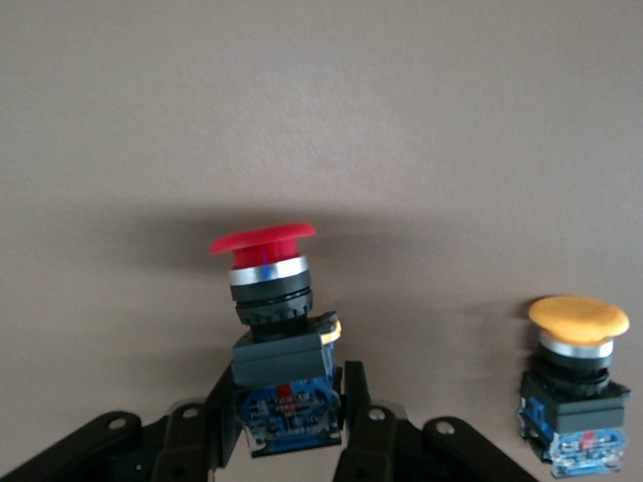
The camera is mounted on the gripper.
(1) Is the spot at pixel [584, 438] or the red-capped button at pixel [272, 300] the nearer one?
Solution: red-capped button at pixel [272, 300]
